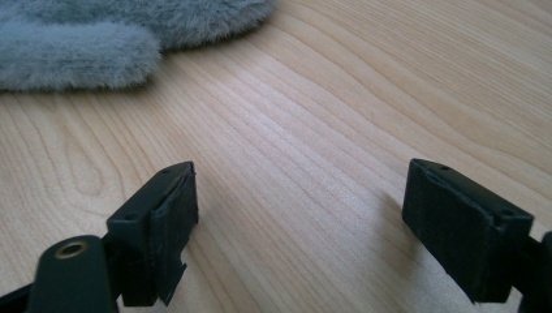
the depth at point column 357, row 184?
The distance from the camera to point column 357, row 184 comes out to 110 millimeters.
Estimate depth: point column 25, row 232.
Looking through the camera, point column 25, row 232 is about 101 millimeters away.
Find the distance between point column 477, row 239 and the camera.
The distance from the camera to point column 477, row 239 comes out to 61 millimeters.
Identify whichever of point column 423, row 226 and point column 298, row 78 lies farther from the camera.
As for point column 423, row 226 and point column 298, row 78, the farther away is point column 298, row 78.
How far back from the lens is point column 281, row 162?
The photo places point column 281, row 162 at a depth of 115 millimeters.
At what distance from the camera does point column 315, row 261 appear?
The depth of point column 315, row 261 is 96 millimeters.
